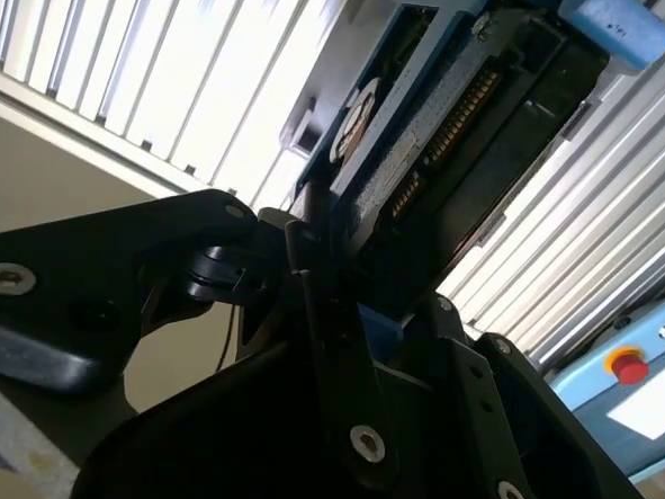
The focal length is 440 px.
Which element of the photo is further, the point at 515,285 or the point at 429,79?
the point at 515,285

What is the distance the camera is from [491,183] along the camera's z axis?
0.322 ft

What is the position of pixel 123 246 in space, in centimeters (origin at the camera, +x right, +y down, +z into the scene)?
(-3.8, -0.1, 8.0)

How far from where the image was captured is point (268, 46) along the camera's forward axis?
0.341 m

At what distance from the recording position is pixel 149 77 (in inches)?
13.89

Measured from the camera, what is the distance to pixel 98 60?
0.347 metres

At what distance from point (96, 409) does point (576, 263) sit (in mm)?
458

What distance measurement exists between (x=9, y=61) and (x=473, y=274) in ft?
1.429

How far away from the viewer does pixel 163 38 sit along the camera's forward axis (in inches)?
13.37

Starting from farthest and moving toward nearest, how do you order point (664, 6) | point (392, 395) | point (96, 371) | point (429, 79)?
point (664, 6)
point (429, 79)
point (392, 395)
point (96, 371)

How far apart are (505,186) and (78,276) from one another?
85mm

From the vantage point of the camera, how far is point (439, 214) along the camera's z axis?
10.4cm

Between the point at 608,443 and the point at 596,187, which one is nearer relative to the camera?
the point at 596,187

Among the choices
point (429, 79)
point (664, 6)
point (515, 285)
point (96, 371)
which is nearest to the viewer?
point (96, 371)

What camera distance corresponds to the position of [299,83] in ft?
1.160

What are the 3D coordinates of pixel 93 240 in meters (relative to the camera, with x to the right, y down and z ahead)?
(-0.042, -0.002, 0.078)

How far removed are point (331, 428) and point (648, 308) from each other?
0.479 m

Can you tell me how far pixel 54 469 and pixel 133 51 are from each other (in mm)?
360

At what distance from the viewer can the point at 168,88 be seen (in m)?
0.357

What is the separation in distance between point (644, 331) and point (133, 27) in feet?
1.700

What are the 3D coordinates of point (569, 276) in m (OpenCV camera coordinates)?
(0.237, 0.027, 0.437)

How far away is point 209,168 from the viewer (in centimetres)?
38.8
